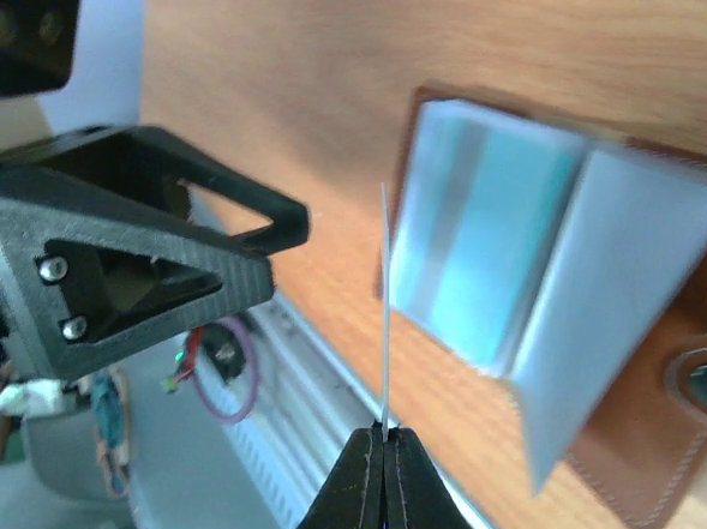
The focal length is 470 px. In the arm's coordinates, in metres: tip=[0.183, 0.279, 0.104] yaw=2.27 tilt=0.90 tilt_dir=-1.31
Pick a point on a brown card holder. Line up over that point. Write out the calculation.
Brown card holder: at (639, 452)
Spot straight below the gripper: (552, 384)
Offset right in the image ~ 0.021 m
Offset up in the image ~ -0.017 m
Image right, in the arm's axes = (cos(yaw), sin(yaw)) = (cos(2.27), sin(2.27)) = (-0.644, 0.765)
Image up, in the arm's axes = (-sin(yaw), cos(yaw)) = (-0.765, -0.644)
Move = offset right * image right + offset up * image up = 0.021 * (-0.644, 0.765) + (-0.017) * (-0.765, -0.644) = (-0.001, 0.027) m
Target = tip + move = (0.183, 0.279) + (-0.001, 0.027) = (0.182, 0.306) m
Length of the move = sqrt((-0.001)**2 + 0.027**2) = 0.027 m
Lined up to begin with (within 0.02 m)? 0.027 >= 0.02, so no
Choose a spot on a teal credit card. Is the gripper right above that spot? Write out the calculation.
Teal credit card: at (489, 176)
Spot straight below the gripper: (552, 384)
Offset right in the image ~ -0.040 m
Offset up in the image ~ 0.065 m
Image right, in the arm's axes = (cos(yaw), sin(yaw)) = (cos(2.27), sin(2.27)) = (-0.644, 0.765)
Image up, in the arm's axes = (-sin(yaw), cos(yaw)) = (-0.765, -0.644)
Move = offset right * image right + offset up * image up = -0.040 * (-0.644, 0.765) + 0.065 * (-0.765, -0.644) = (-0.024, -0.072) m
Target = tip + move = (0.183, 0.279) + (-0.024, -0.072) = (0.159, 0.207) m
Length of the move = sqrt((-0.024)**2 + (-0.072)**2) = 0.076 m
Lined up (within 0.02 m)? 0.076 >= 0.02, so no
